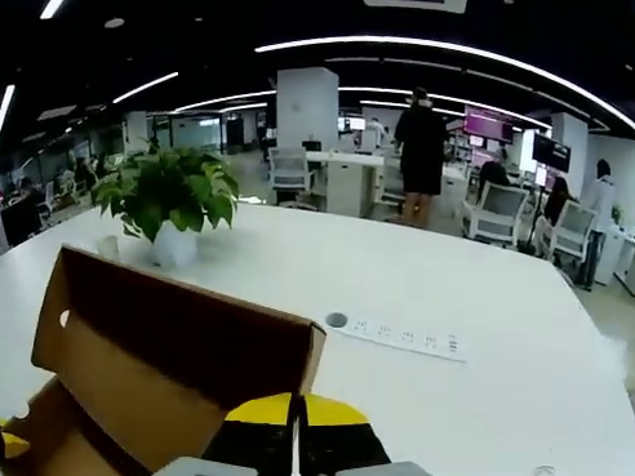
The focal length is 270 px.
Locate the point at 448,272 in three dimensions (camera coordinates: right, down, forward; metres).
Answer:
(0.343, 0.083, 0.653)

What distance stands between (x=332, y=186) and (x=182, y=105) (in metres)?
4.618

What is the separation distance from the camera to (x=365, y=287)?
57.9 cm

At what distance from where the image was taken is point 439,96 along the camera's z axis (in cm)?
492.3

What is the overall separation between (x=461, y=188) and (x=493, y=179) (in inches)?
31.61

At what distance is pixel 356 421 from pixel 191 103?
674.4 cm

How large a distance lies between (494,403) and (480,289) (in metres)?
0.345

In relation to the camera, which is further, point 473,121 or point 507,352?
point 473,121

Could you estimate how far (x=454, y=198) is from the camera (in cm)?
270.1

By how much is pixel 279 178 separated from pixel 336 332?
3.064 metres

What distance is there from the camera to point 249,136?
18.312 feet

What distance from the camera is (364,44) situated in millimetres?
4060

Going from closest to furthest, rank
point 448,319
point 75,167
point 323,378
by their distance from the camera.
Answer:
point 323,378, point 448,319, point 75,167

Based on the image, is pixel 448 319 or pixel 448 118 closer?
pixel 448 319

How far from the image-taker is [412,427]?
0.266m

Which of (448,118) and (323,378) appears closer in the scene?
(323,378)

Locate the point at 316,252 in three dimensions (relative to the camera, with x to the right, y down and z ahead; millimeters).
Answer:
(-1, 38, 732)

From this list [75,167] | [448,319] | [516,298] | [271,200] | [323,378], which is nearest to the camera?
[323,378]

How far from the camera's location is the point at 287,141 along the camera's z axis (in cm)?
545.4

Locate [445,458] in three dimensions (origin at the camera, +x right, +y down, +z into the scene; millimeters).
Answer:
(161, 251, 217)

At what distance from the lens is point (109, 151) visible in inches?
182.24

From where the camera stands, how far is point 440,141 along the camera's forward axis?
2.359 meters

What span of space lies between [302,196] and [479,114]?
2.442 m
